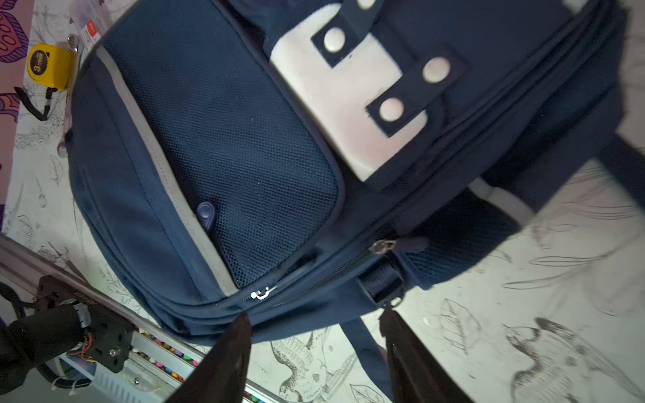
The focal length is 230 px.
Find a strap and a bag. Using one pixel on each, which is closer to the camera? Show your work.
Strap: pixel (354, 329), depth ≈ 24.2 cm
Bag: pixel (460, 101), depth ≈ 13.4 cm
Compare the depths: 13.4 < 24.2
Closer to the camera: bag
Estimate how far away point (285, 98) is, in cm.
15.4
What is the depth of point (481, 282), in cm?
21.1
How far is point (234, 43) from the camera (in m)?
0.171
